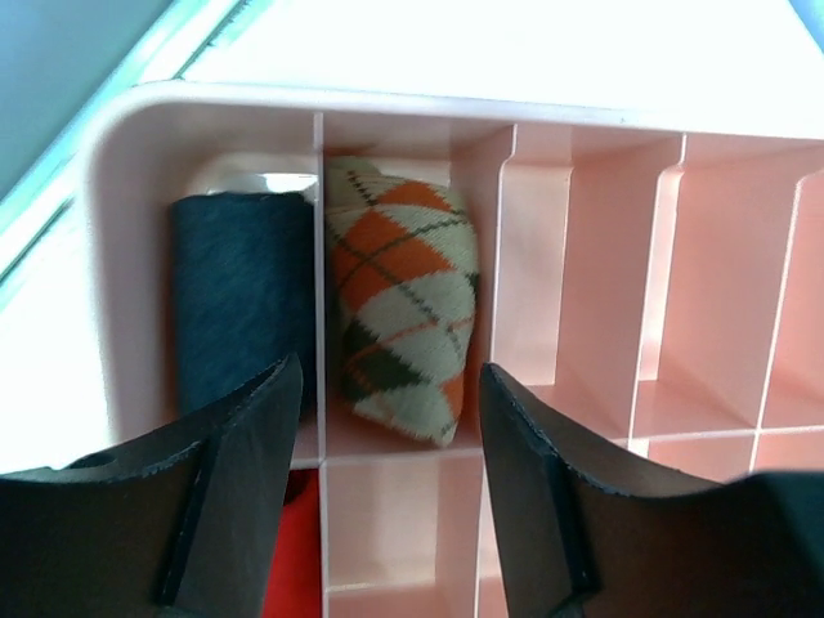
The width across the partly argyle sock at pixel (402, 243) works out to 4.8 cm.
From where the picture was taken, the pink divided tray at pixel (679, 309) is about 25.1 cm away.
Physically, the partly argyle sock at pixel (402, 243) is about 8.9 cm in length.
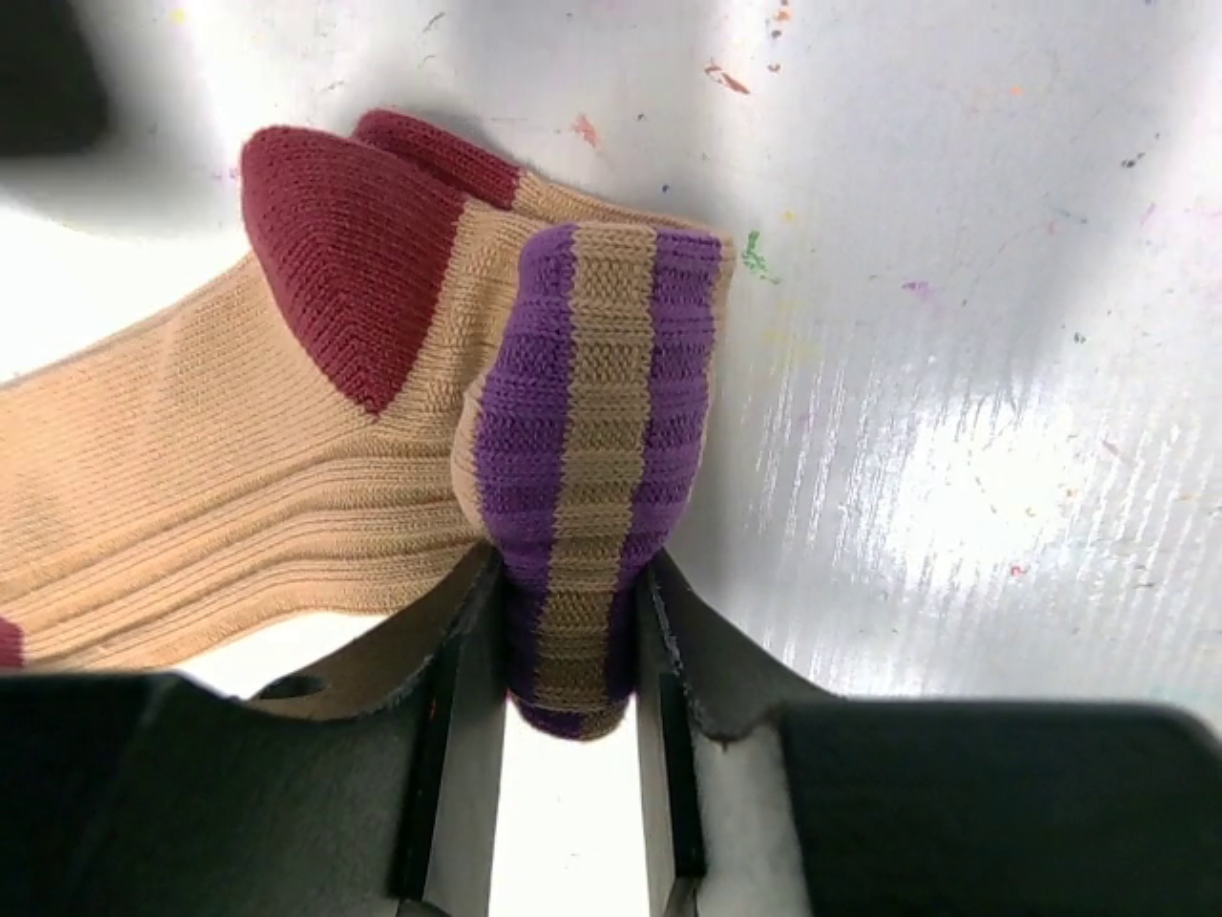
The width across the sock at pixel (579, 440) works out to 3.9 cm.
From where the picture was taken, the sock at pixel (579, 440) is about 11.2 cm away.
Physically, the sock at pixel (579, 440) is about 8.1 cm in length.
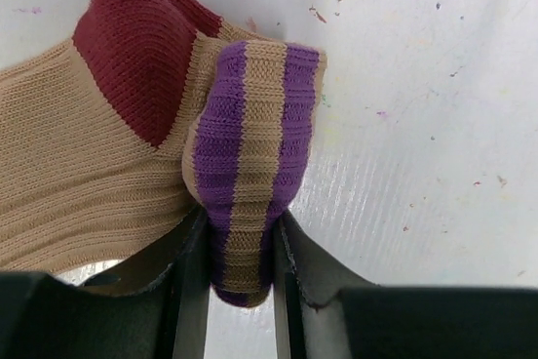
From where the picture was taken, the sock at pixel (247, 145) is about 11.1 cm away.
